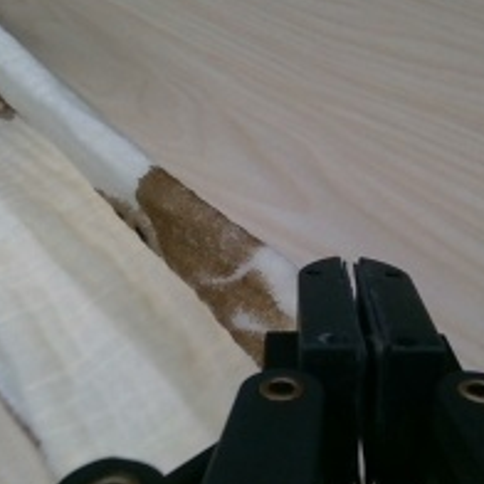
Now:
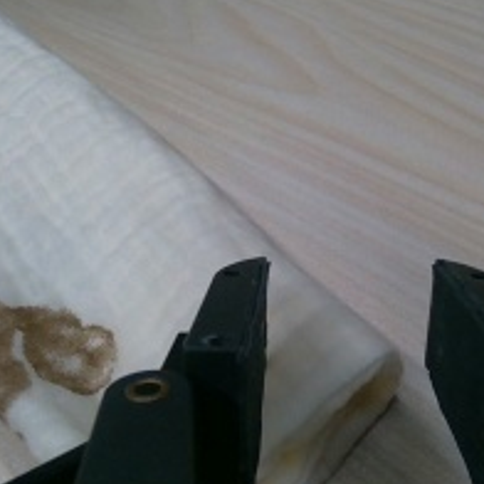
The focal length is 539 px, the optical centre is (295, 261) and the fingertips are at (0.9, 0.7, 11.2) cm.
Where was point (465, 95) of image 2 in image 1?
[436, 221]
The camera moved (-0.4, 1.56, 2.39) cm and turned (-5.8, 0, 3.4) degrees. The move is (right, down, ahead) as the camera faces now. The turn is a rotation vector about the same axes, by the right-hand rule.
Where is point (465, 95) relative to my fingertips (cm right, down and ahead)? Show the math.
In image 1: (436, 221)
Lens distortion: small
With the camera's turn undone = (436, 221) rotated by (5.8, 0, -3.4) degrees = (434, 157)
Disparity in y = 157 - 95 = 62 px
Pixels from centre = 157 - 261 = -104 px
Depth = (focal length · move down - pixels from centre · move ahead) / disparity = (539 · 1.56 - (-104) · 2.39) / 62 = (840.84 - (-248.56)) / 62 = 1089.4 / 62 = 17.6 cm
Right of the camera = (x - centre x) · depth / focal length = (465 - 295) · 17.6 / 539 = 5.6 cm
Down from the camera = (y - centre y) · depth / focal length = (95 - 261) · 17.6 / 539 = -5.4 cm
Offset = (right, down, depth) - fingertips = (5.6, -5.4, 17.6) - (0.9, 0.7, 11.2) = (4.7, -6.1, 6.4) cm
Would closing now pinch that exact spot? no
